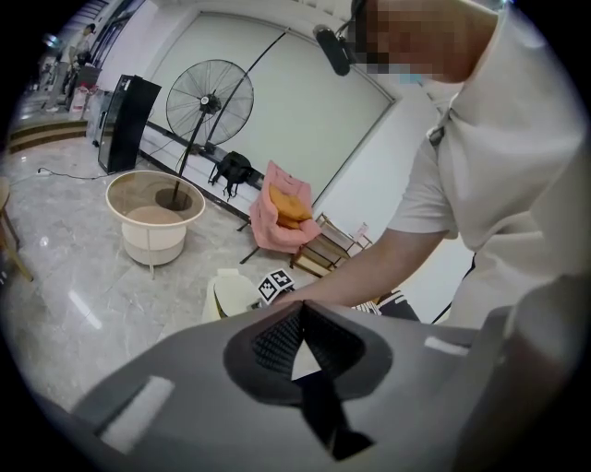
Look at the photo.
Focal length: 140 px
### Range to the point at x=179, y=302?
about 0.648 metres

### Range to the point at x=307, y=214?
about 1.443 metres

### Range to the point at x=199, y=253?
about 1.009 metres

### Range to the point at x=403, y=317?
about 1.054 metres

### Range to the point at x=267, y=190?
about 1.230 metres

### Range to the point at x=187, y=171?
about 1.453 metres

